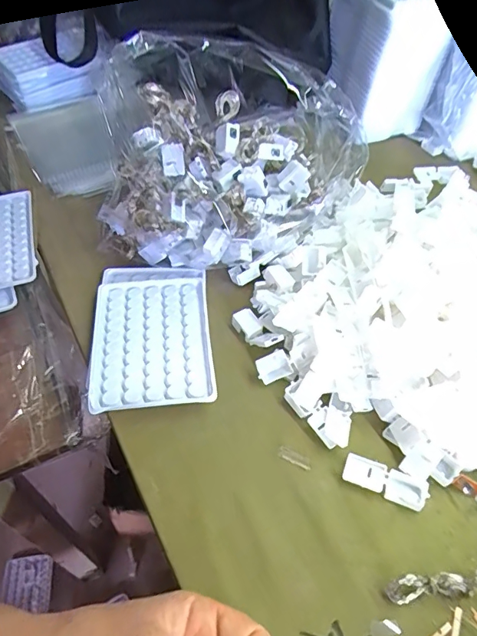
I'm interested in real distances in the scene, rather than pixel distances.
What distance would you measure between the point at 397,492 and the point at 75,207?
0.409 meters

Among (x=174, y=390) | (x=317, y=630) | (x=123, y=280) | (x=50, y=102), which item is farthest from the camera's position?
(x=50, y=102)

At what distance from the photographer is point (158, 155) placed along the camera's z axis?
1.275 ft

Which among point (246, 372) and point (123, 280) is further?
point (123, 280)

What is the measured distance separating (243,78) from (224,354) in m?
0.235

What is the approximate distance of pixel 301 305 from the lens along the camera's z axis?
36.2cm

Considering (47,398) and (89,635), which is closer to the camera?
(89,635)

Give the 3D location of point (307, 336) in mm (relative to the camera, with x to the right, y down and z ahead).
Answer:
(54, 15, 356)

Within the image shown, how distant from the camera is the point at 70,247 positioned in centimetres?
45.5

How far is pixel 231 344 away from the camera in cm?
38.7

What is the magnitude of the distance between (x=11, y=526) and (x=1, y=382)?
0.255 meters

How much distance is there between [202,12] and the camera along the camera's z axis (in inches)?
29.66

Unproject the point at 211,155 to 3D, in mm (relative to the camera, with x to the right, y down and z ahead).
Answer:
(-23, -138, 386)

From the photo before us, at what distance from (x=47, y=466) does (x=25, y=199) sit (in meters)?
0.636

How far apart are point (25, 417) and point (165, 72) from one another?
1.137 ft

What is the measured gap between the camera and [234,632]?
0.751 ft

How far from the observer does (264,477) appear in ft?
1.052

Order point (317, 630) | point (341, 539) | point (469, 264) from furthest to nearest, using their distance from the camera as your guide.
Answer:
point (469, 264), point (341, 539), point (317, 630)

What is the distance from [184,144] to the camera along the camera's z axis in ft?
1.306

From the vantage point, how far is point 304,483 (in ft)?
1.047

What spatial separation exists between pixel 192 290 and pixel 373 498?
0.727ft

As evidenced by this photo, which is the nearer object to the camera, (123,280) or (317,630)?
(317,630)

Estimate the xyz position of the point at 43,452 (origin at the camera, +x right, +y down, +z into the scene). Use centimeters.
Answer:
(-15.8, 10.9, 37.0)
